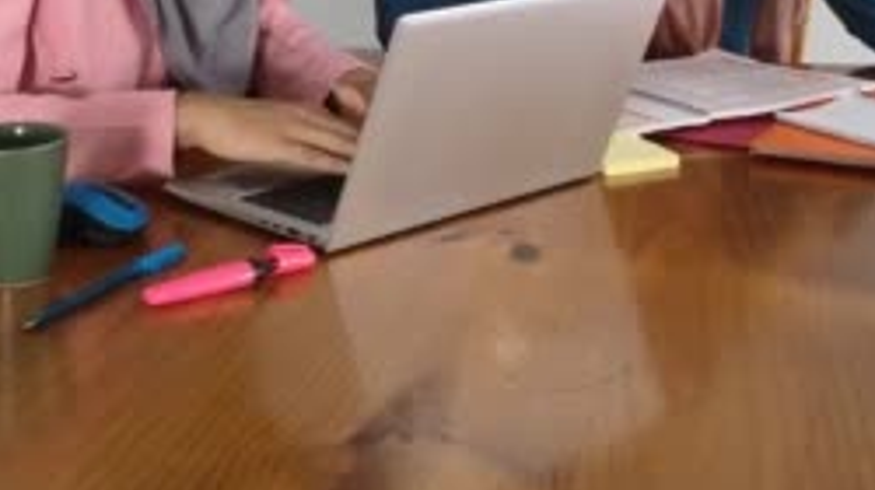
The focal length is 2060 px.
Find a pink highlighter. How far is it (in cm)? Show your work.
Location: (232, 274)
Edge pixels: (141, 299), (316, 253)
Span in the image = √((316 - 141)² + (299 - 253)²) = 181 px
Real span ≈ 12.4 cm
Depth = focal length · real span / span in the image = 2060 · 12.4 / 181 = 141.1 cm
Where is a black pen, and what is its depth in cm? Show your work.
Location: (106, 285)
Edge pixels: (22, 327), (183, 246)
Span in the image = √((183 - 22)² + (327 - 246)²) = 180 px
Real span ≈ 12.3 cm
Depth = focal length · real span / span in the image = 2060 · 12.3 / 180 = 140.8 cm
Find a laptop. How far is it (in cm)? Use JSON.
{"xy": [463, 117], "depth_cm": 148.3}
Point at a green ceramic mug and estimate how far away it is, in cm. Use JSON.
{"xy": [5, 197], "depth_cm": 137.5}
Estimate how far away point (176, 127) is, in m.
1.659
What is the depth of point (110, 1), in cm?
186.5
